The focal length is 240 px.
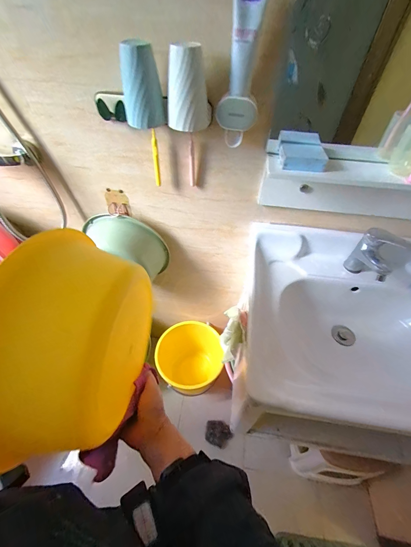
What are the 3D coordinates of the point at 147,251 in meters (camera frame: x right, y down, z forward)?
(-0.203, -0.077, 0.843)

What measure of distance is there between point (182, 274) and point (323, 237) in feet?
1.750

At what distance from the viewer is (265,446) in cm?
103.1

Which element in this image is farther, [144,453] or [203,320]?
[203,320]

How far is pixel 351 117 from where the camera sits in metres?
1.735

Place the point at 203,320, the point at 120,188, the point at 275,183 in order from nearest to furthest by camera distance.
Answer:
the point at 275,183, the point at 120,188, the point at 203,320

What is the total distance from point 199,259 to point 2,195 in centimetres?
66.3

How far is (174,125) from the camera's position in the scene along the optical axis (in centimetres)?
47.7

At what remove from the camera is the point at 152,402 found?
0.369m

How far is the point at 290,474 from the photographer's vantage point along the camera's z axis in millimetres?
982

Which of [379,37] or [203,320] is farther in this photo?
[379,37]

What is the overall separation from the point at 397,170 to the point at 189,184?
1.566 ft

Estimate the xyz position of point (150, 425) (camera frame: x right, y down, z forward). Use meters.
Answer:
(-0.079, 0.220, 0.352)

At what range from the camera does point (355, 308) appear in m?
0.747

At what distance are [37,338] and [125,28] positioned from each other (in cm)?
57.0

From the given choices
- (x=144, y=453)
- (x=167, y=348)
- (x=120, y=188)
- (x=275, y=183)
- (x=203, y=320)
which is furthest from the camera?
(x=167, y=348)

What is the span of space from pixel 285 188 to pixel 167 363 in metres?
1.077

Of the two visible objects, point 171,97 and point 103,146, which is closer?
point 171,97

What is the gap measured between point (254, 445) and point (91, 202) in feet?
3.770

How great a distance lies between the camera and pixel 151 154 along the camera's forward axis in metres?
0.605

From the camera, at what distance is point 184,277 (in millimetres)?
1004

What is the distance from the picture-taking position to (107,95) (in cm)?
50.7

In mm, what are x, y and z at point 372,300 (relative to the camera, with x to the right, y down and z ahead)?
(497, 80, 720)
